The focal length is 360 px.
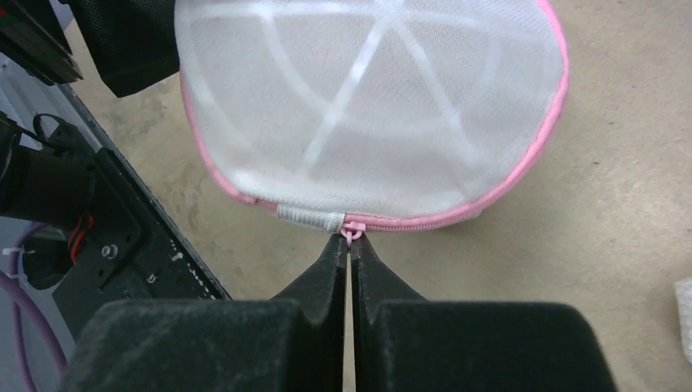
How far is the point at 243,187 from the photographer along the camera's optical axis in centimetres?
13.4

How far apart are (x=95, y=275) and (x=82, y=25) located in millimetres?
248

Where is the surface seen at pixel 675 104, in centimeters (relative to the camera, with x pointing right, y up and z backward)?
(18.5, 5.6, -20.0)

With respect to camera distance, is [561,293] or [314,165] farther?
[561,293]

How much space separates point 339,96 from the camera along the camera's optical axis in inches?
5.41

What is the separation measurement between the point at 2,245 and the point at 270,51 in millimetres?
448

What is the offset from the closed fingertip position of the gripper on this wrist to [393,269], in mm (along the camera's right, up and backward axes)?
(29, -29, -86)

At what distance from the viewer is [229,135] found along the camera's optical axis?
136 mm

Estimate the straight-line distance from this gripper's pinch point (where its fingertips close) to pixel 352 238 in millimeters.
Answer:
17

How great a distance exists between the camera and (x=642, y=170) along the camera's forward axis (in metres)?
0.20

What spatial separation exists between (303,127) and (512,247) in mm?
149

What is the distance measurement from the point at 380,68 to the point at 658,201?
0.17 m

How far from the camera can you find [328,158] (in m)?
0.14

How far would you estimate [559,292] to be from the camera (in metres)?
0.20

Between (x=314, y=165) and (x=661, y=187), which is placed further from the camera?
(x=661, y=187)

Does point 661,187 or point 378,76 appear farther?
point 661,187

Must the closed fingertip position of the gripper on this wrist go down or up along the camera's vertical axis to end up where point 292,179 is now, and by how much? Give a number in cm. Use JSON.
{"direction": "up", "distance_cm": 2.4}

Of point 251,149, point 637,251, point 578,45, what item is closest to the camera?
point 251,149

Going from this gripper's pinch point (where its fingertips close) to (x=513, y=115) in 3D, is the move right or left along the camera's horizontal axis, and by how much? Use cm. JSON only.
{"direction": "right", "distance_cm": 7.0}

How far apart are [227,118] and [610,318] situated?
0.22m

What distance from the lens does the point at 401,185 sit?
145mm

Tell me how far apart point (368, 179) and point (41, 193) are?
0.31 meters

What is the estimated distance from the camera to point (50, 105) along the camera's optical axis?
1.391 ft

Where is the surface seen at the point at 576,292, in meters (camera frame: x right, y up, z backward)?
(0.125, -0.051, -0.196)

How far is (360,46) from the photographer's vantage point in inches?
5.40

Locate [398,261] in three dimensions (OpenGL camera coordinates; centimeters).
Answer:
(3.0, -4.0, -23.5)

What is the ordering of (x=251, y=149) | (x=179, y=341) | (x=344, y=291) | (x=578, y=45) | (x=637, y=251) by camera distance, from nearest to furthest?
1. (x=179, y=341)
2. (x=344, y=291)
3. (x=251, y=149)
4. (x=637, y=251)
5. (x=578, y=45)
